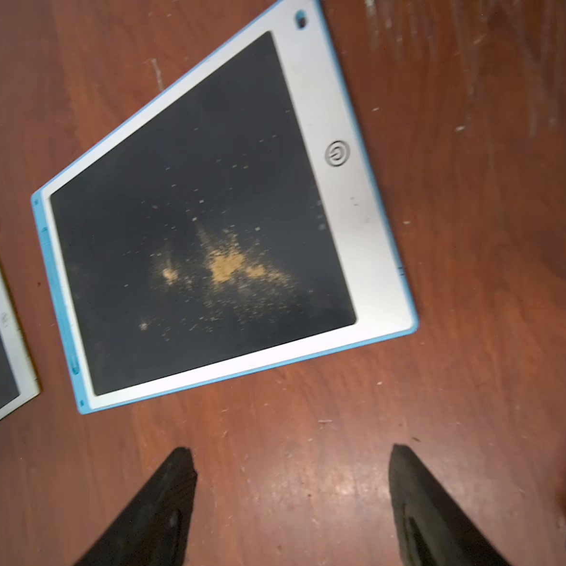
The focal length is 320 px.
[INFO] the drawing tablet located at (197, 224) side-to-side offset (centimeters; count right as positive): -6.7
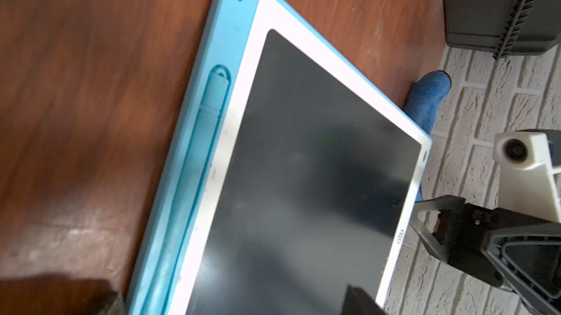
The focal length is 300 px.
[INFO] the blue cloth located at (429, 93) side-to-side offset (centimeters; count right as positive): 26.2
